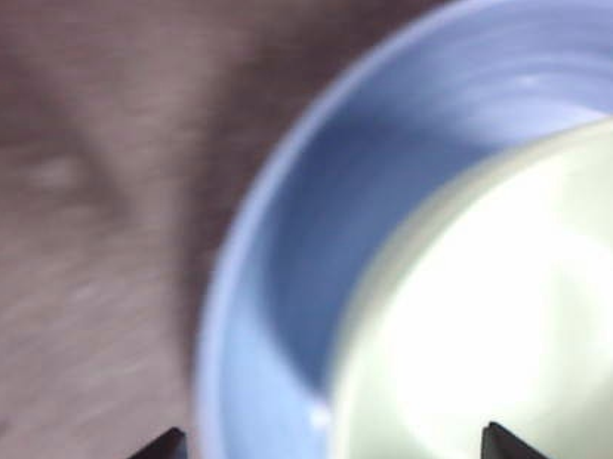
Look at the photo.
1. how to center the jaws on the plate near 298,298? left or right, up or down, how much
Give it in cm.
Left: 1.1 centimetres and up: 0.5 centimetres.
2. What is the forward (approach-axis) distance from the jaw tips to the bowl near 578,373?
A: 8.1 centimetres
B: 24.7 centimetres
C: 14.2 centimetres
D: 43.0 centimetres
A: 8.1 centimetres
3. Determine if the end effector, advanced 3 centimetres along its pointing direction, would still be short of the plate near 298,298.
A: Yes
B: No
A: Yes
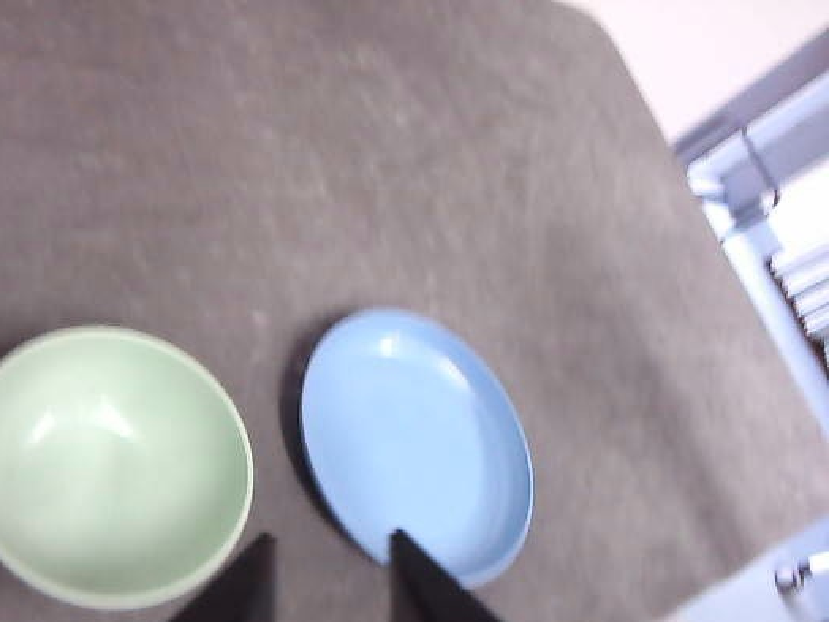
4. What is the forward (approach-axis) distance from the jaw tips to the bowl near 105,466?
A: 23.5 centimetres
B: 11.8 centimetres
A: 23.5 centimetres
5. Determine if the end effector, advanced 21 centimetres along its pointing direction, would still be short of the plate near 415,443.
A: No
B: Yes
B: Yes
